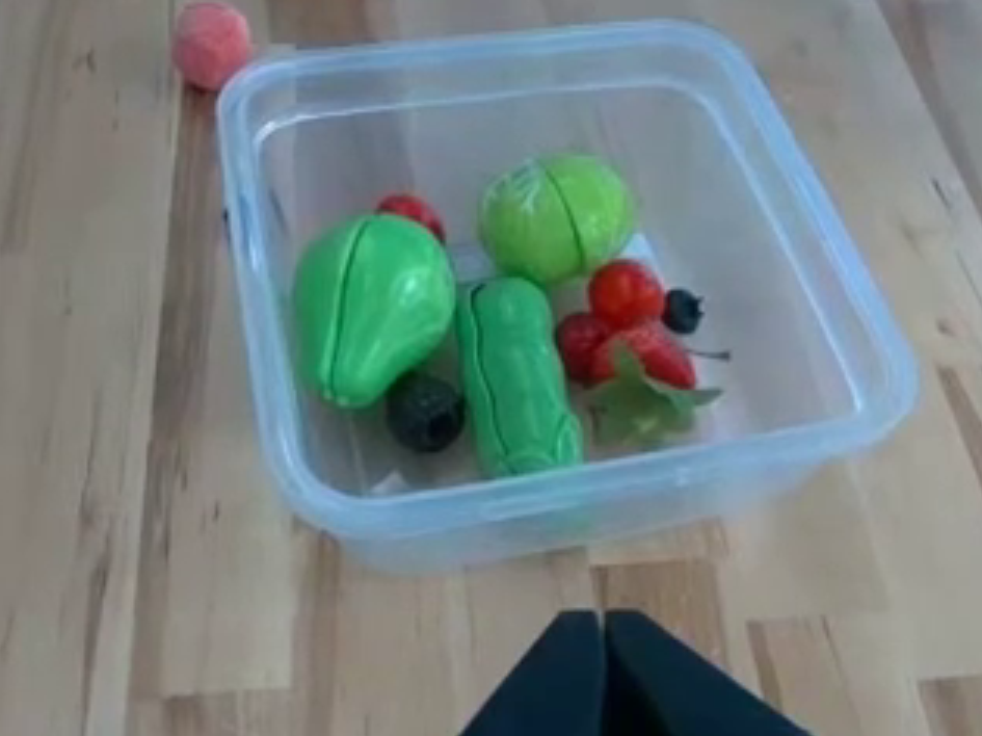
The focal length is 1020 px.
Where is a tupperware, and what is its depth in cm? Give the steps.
Position in the image: (861, 385)
Endpoints: (237, 324), (856, 250)
Size in pixels = √((856 − 237)² + (324 − 250)²) = 623 px
Physical size ≈ 17.4 cm
Distance from the camera = focal length × physical size ÷ size in pixels = 1020 × 17.4 ÷ 623 = 28.5 cm
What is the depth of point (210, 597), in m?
0.293
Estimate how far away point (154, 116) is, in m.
0.391
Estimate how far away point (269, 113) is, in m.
0.314
